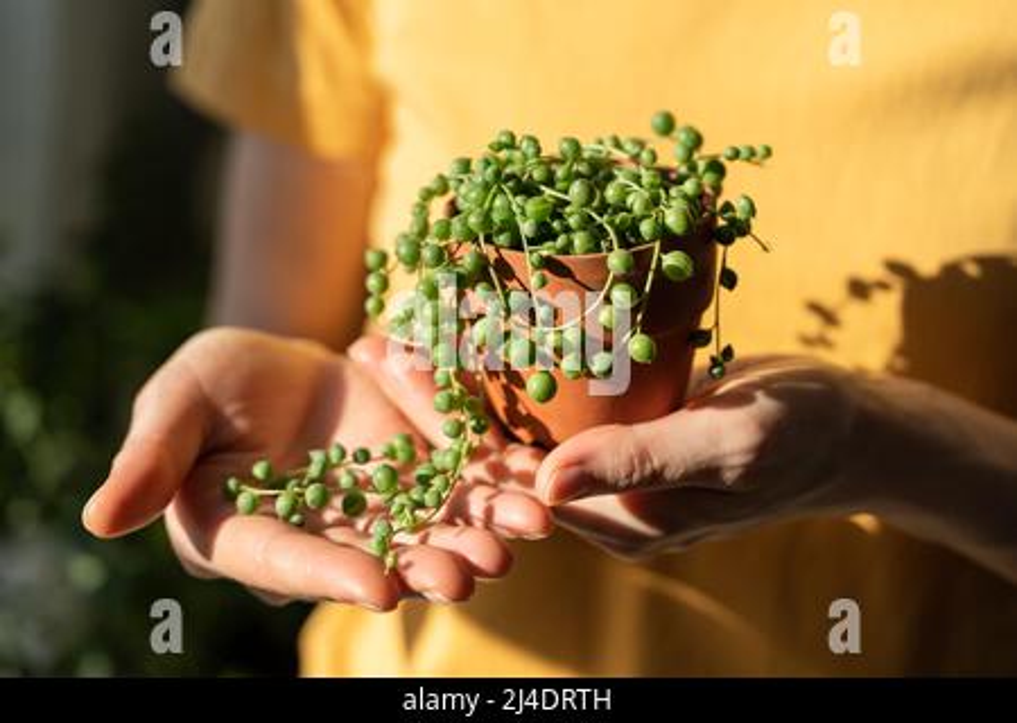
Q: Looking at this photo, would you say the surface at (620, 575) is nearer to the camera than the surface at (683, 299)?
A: no
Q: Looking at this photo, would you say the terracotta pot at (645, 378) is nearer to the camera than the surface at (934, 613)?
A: yes
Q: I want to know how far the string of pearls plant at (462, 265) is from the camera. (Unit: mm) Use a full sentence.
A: Relative to the camera, the string of pearls plant at (462, 265) sits at a depth of 601 mm.
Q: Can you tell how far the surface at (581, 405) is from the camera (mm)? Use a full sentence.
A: The distance between the lens and the surface at (581, 405) is 620 mm.
